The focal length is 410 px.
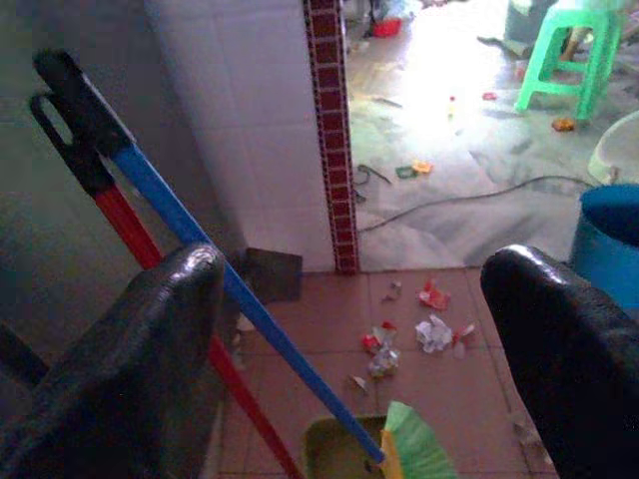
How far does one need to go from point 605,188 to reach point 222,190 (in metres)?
1.01

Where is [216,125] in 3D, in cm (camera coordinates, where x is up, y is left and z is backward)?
(27.8, 25.7, -98.2)

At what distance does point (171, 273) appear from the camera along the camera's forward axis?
0.260ft

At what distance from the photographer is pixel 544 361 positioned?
0.08 metres

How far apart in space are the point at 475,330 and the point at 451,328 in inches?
2.38

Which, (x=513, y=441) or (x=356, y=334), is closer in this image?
(x=513, y=441)

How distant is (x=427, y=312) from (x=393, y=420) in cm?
33.8

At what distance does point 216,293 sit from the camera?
9.7 centimetres

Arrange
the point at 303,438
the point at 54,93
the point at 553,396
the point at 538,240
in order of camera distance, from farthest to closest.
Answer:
the point at 538,240
the point at 303,438
the point at 54,93
the point at 553,396

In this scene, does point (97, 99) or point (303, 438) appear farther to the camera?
point (303, 438)

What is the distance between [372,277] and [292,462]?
634 mm

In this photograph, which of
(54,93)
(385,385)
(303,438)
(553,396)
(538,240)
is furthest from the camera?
(538,240)

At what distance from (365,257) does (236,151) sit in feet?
1.74

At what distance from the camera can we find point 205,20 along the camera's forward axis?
0.84 metres

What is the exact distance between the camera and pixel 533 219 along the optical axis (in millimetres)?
1349

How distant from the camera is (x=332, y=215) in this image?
1.12m

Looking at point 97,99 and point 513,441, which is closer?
point 97,99

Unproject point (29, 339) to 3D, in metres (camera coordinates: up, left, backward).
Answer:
(-0.108, 0.317, -0.438)

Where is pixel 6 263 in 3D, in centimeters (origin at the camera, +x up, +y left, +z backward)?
(-2.4, 32.5, -41.6)

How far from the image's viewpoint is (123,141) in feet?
0.98

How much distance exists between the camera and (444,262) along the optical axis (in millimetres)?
1250

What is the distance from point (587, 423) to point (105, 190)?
1.109 ft

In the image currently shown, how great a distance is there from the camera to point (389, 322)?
3.637ft
